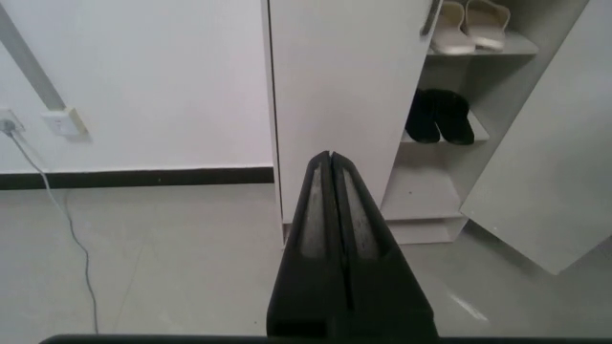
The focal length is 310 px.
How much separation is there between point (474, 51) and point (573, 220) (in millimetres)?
448

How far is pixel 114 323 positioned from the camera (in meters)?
0.84

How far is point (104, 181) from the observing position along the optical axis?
1.10 meters

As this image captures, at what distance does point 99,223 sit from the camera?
1.04 meters

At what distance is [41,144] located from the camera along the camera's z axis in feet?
3.26

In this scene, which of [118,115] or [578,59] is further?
[118,115]

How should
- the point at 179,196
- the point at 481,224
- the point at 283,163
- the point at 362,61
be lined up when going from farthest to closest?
the point at 179,196 > the point at 481,224 > the point at 283,163 > the point at 362,61

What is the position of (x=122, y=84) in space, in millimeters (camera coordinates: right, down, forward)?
(-501, -252, 862)

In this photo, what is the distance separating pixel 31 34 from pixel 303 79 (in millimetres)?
715

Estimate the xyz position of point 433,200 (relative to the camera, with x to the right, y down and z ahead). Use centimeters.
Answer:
(39.5, 7.5, 95.6)

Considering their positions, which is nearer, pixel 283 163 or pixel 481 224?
pixel 283 163

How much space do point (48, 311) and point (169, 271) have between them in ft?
1.05

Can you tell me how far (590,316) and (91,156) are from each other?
1624 mm

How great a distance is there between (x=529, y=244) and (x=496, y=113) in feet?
1.15

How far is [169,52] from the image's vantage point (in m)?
0.81

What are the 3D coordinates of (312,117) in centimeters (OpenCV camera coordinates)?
(1.5, -11.4, 60.9)

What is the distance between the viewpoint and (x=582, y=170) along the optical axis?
636 mm

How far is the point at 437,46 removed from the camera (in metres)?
0.59

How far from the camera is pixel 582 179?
0.64 meters

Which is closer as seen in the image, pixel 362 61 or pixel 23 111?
pixel 362 61

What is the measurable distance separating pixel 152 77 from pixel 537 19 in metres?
0.92

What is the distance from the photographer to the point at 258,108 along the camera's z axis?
94.3 cm

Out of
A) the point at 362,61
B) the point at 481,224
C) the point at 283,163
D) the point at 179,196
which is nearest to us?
the point at 362,61
